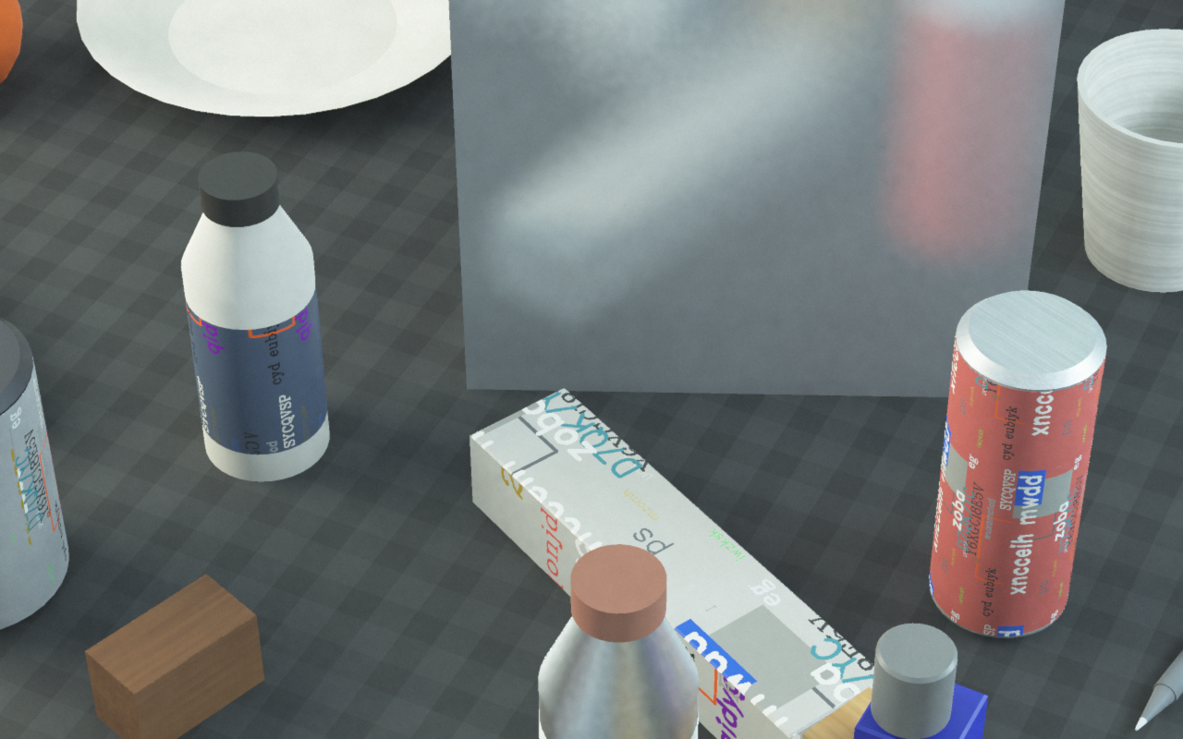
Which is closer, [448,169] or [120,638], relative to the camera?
[120,638]

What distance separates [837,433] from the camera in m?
1.138

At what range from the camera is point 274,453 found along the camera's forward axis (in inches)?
43.66

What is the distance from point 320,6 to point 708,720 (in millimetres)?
498

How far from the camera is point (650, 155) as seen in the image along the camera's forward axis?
107.6 centimetres

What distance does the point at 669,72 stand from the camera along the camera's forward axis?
104.9cm

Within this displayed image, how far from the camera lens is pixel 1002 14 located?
3.370 ft

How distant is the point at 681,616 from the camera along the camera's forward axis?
1.010m

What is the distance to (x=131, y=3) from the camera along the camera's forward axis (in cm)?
135.3

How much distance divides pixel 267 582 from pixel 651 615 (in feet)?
0.861

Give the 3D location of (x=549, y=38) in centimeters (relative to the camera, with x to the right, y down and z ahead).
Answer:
(-1.6, -12.4, 104.1)

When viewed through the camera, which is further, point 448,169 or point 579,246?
point 448,169

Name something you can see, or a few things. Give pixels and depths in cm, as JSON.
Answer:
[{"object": "block", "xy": [176, 663], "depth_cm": 99.7}, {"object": "box", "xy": [713, 583], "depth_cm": 102.2}]

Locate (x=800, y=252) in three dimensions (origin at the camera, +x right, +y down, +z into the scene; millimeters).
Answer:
(83, -47, 1105)

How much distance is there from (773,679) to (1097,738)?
0.414ft

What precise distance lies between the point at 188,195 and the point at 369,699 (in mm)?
321

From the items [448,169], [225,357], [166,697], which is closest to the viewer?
[166,697]

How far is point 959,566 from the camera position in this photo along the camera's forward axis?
103.3 centimetres
